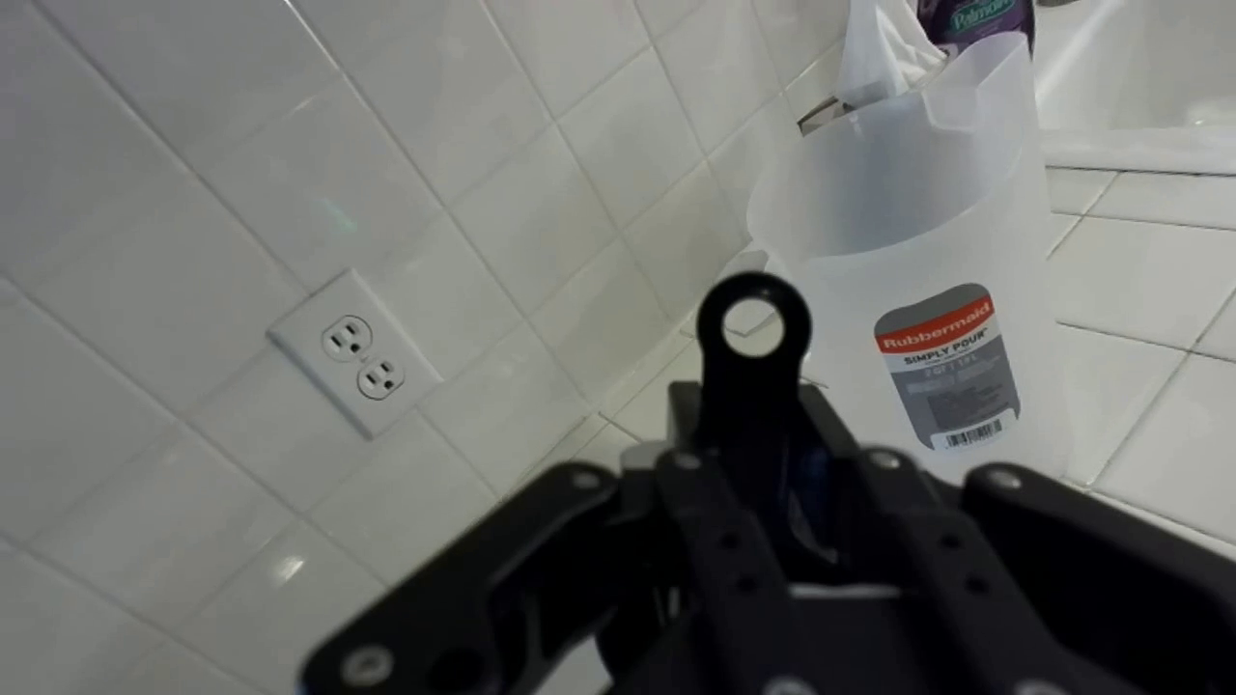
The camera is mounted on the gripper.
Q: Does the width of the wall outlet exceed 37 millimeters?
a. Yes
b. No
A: a
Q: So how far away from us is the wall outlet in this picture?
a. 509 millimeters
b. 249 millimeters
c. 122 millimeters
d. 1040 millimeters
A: a
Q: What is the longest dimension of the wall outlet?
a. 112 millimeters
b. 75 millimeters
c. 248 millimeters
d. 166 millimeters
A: a
